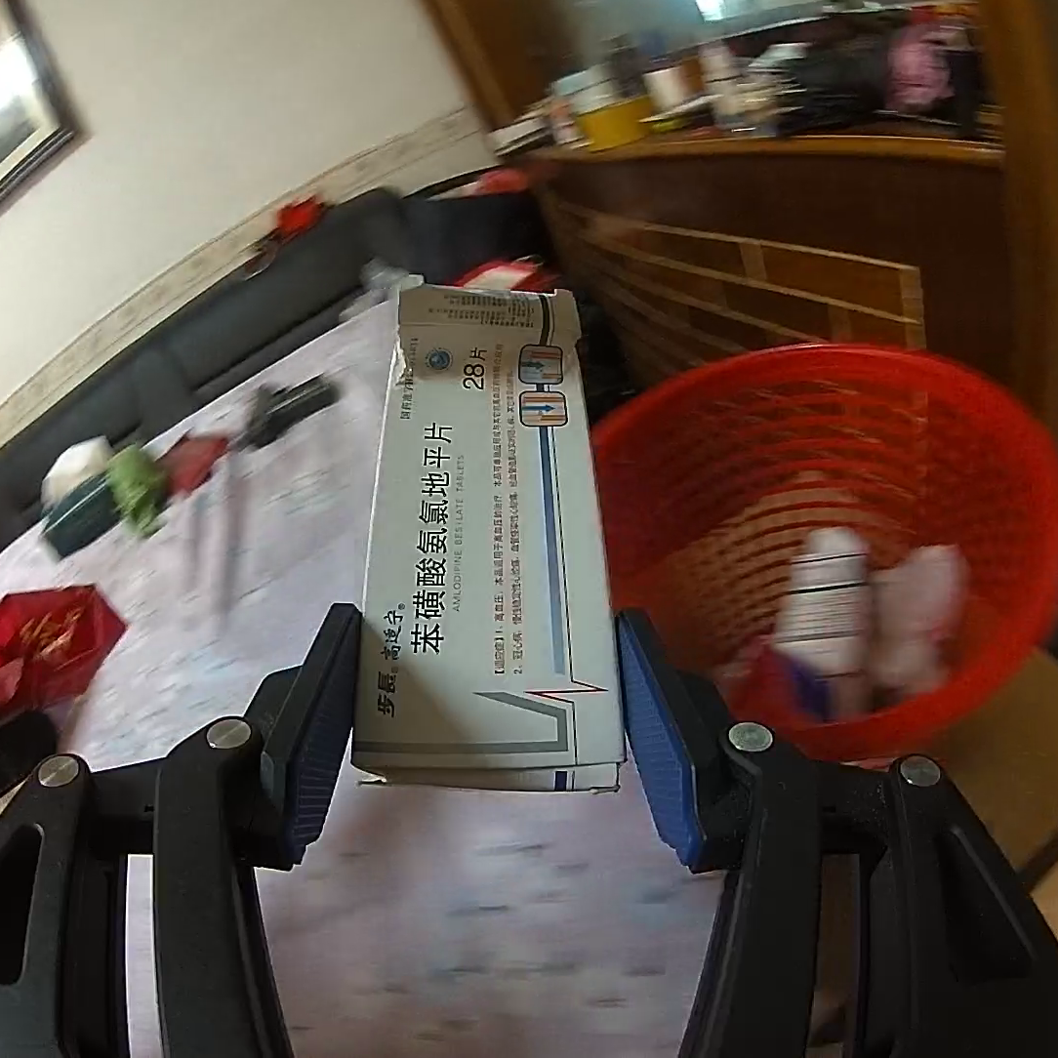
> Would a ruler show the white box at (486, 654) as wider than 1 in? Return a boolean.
True
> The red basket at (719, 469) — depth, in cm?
28.9 cm
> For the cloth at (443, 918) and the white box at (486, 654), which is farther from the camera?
The cloth
